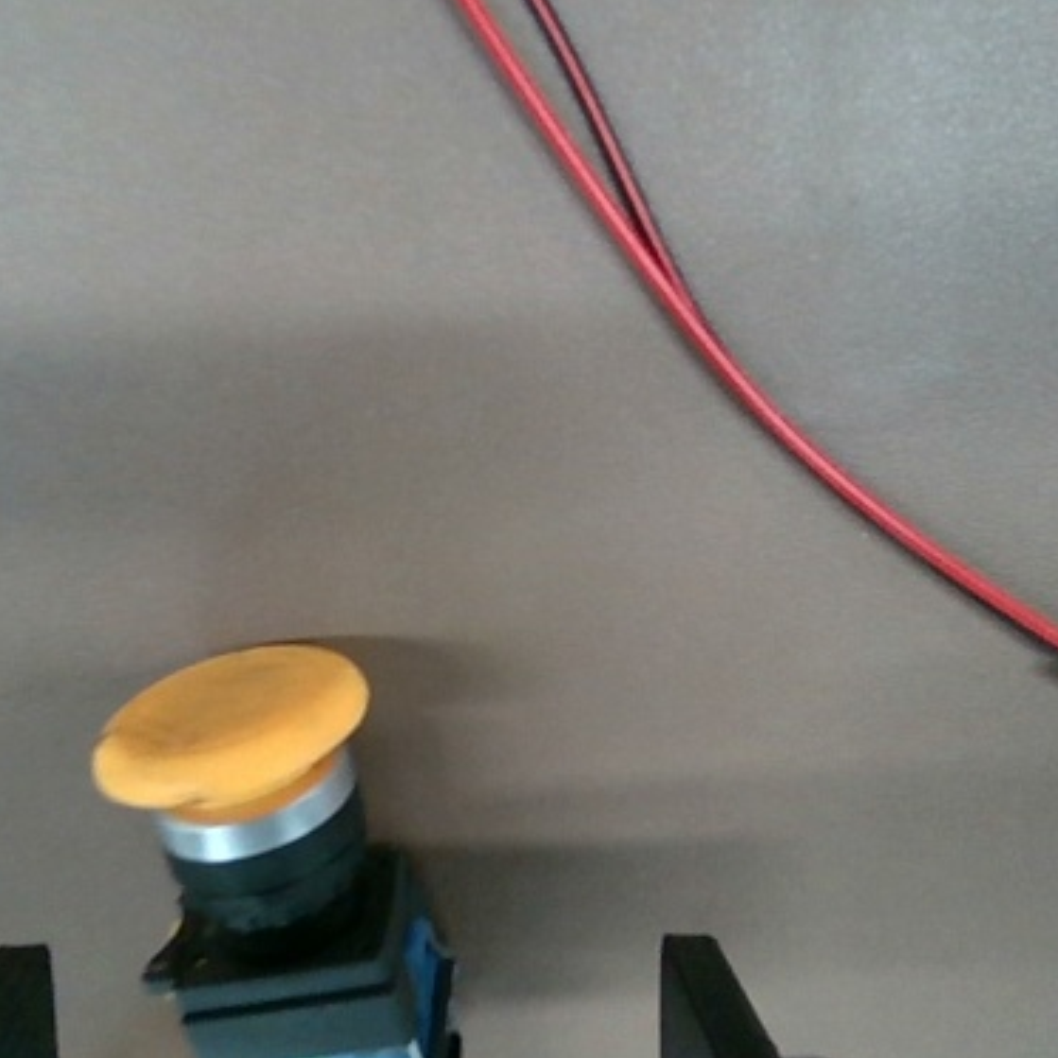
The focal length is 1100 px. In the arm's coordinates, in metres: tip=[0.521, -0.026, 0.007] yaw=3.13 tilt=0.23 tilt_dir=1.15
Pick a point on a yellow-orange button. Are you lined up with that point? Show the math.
Yellow-orange button: pixel (270, 855)
Spot straight below the gripper: (362, 969)
Error right in the picture: about -0.008 m
Error up in the picture: about 0.027 m
Picture right, in the arm's axes = (cos(yaw), sin(yaw)) = (cos(3.13), sin(3.13)) = (-1.000, 0.012)
Picture up, in the arm's axes = (-sin(yaw), cos(yaw)) = (-0.012, -1.000)
Move = error right * picture right + error up * picture up = -0.008 * (-1.000, 0.012) + 0.027 * (-0.012, -1.000) = (0.008, -0.027) m
Goal = tip + move = (0.521, -0.026) + (0.008, -0.027) = (0.529, -0.053) m
Length of the move = sqrt(0.008^2 + (-0.027)^2) = 0.028 m
Lined up (within 0.02 m)? 0.028 >= 0.02, so no
